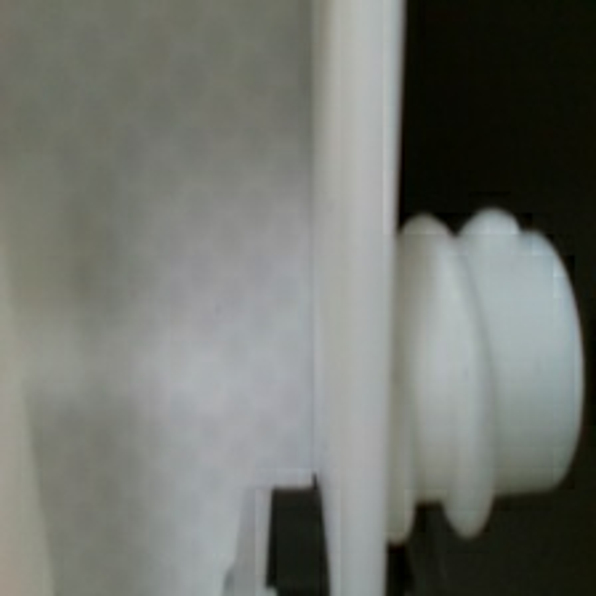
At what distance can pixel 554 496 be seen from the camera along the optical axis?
0.11m
